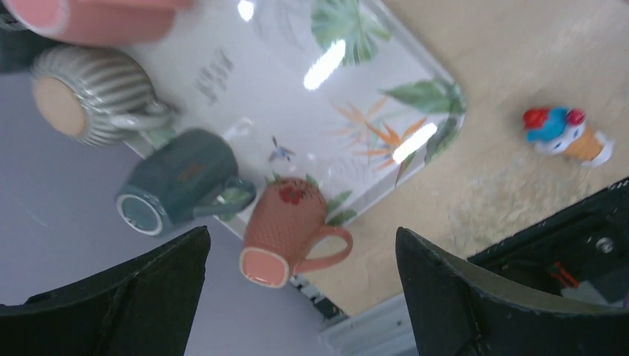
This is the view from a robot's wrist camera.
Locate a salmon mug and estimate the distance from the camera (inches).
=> column 285, row 230, 12.2 inches
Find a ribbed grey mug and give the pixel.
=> column 89, row 96
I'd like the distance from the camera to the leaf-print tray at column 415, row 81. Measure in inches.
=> 11.3 inches
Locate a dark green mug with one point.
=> column 178, row 178
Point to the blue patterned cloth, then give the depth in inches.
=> blue patterned cloth not visible
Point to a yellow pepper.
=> not found
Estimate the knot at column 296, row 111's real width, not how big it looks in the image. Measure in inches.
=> not in frame
